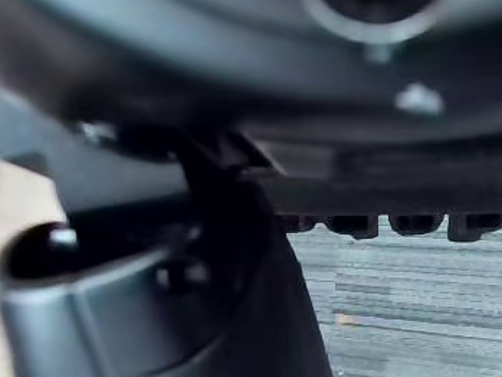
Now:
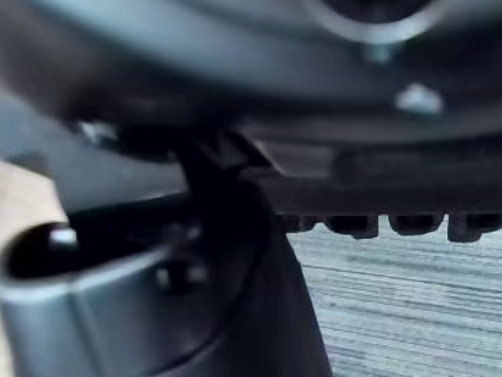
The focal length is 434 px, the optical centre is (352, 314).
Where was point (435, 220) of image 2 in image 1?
on the gripper
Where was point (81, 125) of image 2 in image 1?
on the gripper
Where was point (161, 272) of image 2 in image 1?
on the gripper
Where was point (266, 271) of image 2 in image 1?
on the gripper
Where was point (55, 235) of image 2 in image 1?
on the gripper
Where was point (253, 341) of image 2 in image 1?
on the gripper
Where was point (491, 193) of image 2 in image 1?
on the gripper
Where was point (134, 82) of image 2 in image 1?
on the gripper
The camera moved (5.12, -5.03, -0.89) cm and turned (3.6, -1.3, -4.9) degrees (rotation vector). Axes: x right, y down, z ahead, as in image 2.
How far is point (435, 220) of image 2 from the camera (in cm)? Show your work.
Match in image 1: it moves with the camera, so can't triangulate
Estimated depth ≈ 10.0 cm
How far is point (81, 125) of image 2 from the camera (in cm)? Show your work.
Match in image 1: it moves with the camera, so can't triangulate
Estimated depth ≈ 4.8 cm
